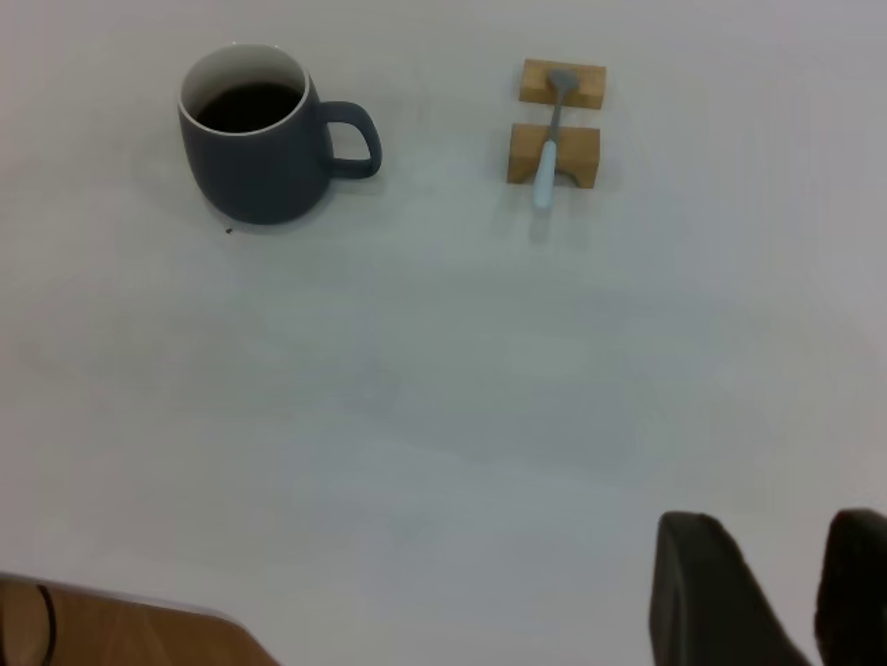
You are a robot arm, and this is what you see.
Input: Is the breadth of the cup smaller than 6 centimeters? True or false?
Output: False.
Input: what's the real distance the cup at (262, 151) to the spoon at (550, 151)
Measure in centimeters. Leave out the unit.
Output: 18.3
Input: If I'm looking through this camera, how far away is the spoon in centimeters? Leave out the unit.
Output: 54.7
